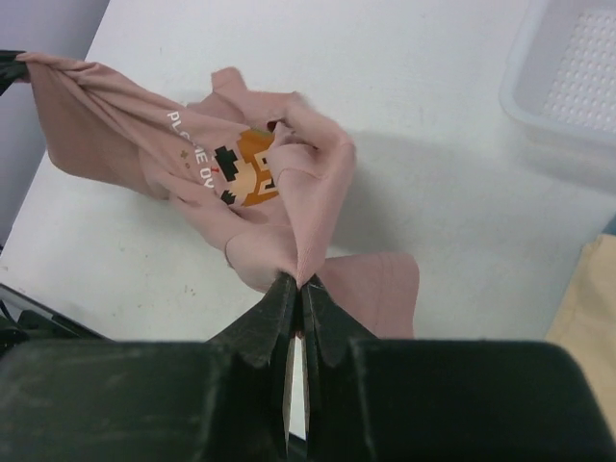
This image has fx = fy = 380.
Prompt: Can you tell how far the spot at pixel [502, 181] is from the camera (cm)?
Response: The depth is 45.9 cm.

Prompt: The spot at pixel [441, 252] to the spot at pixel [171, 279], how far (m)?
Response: I get 0.396 m.

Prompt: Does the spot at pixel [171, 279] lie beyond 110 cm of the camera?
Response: Nope

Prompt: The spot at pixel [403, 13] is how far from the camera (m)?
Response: Maybe 0.554 m.

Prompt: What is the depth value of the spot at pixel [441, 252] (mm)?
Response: Roughly 465 mm from the viewpoint.

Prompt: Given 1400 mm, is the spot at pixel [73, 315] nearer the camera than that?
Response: Yep

